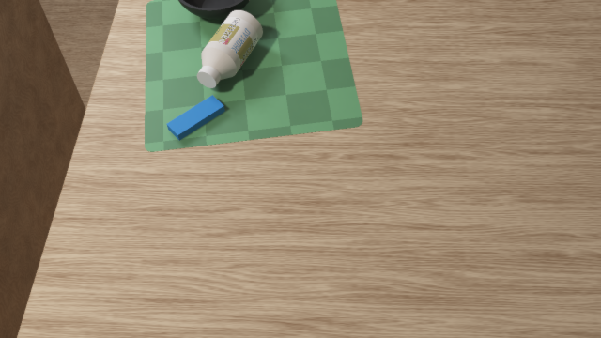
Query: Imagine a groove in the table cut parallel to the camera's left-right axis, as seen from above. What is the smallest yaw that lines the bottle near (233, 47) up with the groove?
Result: 65 deg.
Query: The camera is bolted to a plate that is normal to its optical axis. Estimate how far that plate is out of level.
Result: 37 deg.
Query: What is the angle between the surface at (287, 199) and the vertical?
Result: 90 deg.
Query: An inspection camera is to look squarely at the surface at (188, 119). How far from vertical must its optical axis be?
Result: 0 deg.
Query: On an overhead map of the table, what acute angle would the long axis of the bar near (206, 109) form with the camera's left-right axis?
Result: 40 deg.
